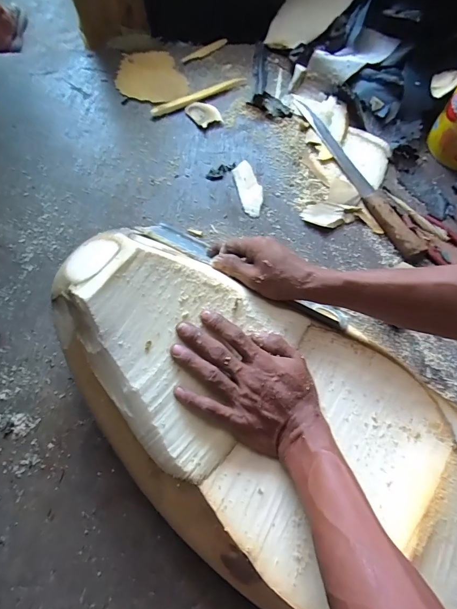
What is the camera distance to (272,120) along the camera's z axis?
2.380ft

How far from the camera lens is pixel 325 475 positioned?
308 mm

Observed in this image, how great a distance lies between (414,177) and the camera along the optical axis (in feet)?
2.208

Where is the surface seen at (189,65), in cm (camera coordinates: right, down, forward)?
(-9.2, -56.2, 79.3)

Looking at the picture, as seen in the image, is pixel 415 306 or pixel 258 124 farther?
pixel 258 124

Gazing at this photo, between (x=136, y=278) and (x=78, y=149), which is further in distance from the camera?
(x=78, y=149)

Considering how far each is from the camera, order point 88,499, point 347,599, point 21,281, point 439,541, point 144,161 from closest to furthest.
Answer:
point 347,599 → point 439,541 → point 88,499 → point 21,281 → point 144,161

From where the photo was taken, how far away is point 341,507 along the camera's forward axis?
281 millimetres

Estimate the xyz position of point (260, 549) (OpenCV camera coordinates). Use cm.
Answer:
(3.1, 24.0, 34.6)

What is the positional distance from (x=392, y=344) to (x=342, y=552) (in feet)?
1.155

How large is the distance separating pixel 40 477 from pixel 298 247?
1.714ft

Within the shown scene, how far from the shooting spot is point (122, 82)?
0.765m

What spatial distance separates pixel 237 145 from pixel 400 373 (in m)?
0.544

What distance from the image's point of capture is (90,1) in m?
0.780

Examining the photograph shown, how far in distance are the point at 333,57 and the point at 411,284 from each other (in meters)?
0.632

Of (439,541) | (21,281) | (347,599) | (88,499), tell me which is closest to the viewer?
(347,599)

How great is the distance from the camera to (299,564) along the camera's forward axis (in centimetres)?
34.5

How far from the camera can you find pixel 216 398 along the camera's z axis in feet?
1.247

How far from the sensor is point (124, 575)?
17.20 inches

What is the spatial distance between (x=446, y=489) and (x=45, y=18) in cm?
157.8

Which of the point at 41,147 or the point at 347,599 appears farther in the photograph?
the point at 41,147

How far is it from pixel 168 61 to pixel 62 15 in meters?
0.626

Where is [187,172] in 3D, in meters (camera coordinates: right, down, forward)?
(-0.081, -0.264, 0.680)
